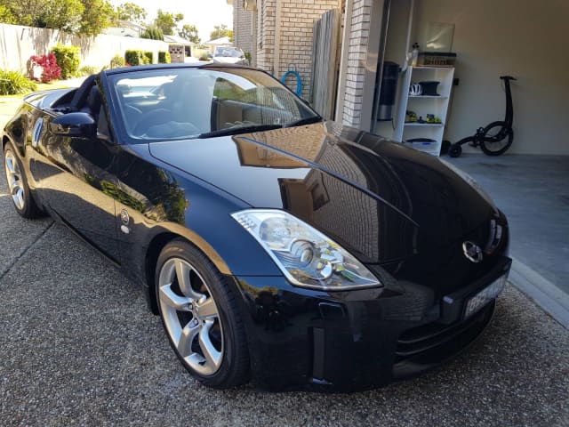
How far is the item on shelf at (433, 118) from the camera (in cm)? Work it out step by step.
Endpoints: (425, 118), (441, 119)
Actual size ≈ 24.0 cm
Apparent size = √((441 − 425)² + (119 − 118)²) = 16 px
Focal length ≈ 440 px
Depth = focal length × actual size / apparent size = 440 × 24.0 / 16 = 660.0 cm
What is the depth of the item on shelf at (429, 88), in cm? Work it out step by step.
Endpoints: (419, 83), (439, 83)
Actual size ≈ 29.5 cm
Apparent size = 439 − 419 = 20 px
Depth = focal length × actual size / apparent size = 440 × 29.5 / 20 = 649.0 cm
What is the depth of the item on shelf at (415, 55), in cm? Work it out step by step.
Endpoints: (416, 42), (413, 66)
Actual size ≈ 33.7 cm
Apparent size = √((416 − 413)² + (66 − 42)²) = 24 px
Depth = focal length × actual size / apparent size = 440 × 33.7 / 24 = 617.8 cm
